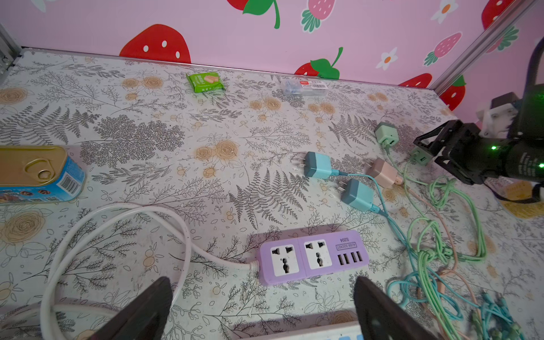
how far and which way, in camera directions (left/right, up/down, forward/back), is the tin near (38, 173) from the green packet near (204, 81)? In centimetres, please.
left: 13.7, down: 19.1, back: 19.0
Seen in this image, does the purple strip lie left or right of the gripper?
right
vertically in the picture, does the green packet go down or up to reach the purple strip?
down
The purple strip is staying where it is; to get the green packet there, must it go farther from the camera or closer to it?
closer
